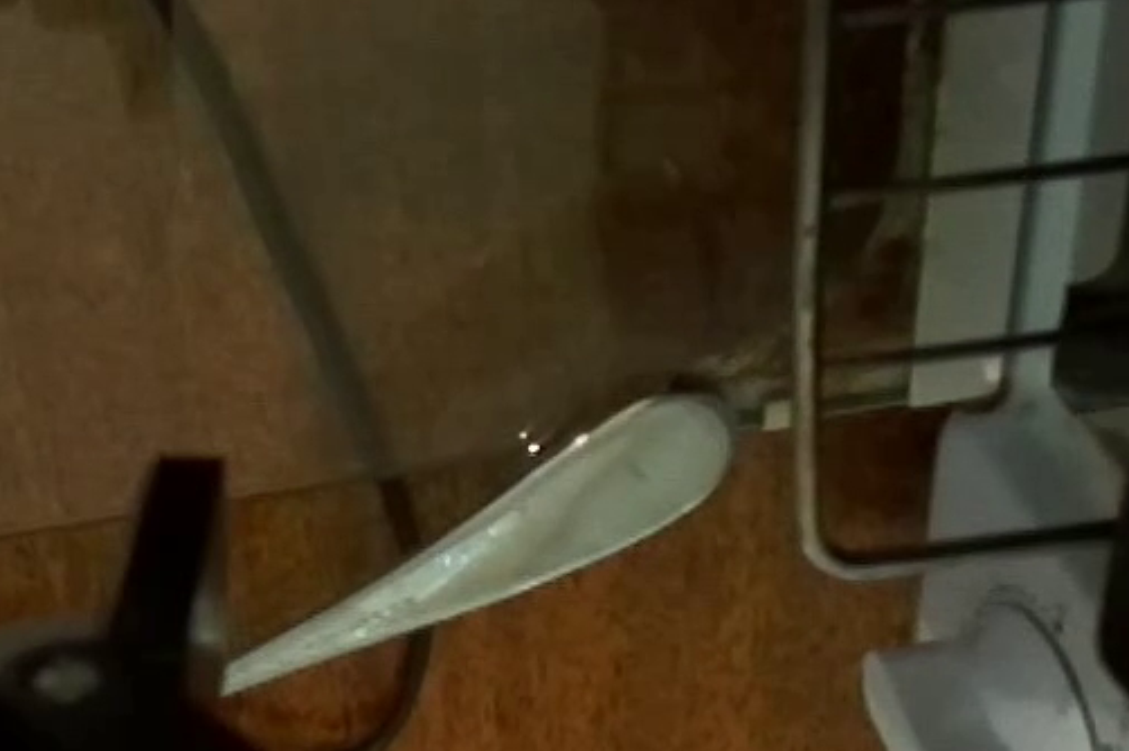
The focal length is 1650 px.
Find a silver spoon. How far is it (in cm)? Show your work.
Location: (518, 543)
Opposite edges: (292, 676), (738, 414)
Size in pixels = √((738 − 292)² + (676 − 414)²) = 517 px
Physical size ≈ 9.1 cm
Depth = focal length × physical size / size in pixels = 1650 × 9.1 / 517 = 29.0 cm
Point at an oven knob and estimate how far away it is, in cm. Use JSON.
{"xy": [992, 745], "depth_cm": 24.9}
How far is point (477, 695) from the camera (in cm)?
30.4
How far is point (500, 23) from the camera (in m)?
0.236
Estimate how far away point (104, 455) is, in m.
0.270
